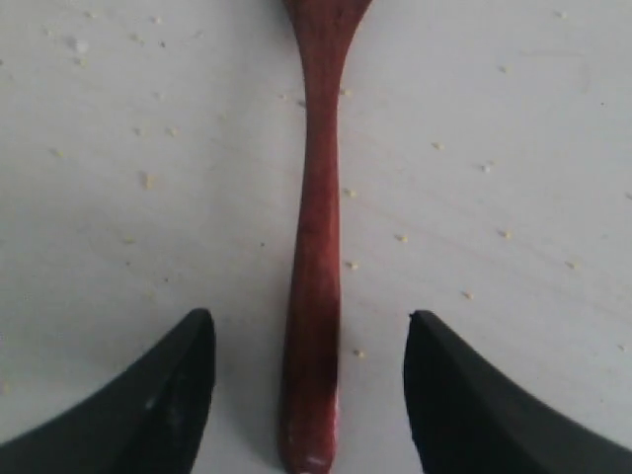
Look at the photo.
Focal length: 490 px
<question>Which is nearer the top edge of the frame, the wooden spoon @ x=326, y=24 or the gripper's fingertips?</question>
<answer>the wooden spoon @ x=326, y=24</answer>
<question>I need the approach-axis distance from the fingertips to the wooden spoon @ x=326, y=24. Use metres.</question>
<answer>0.052</answer>
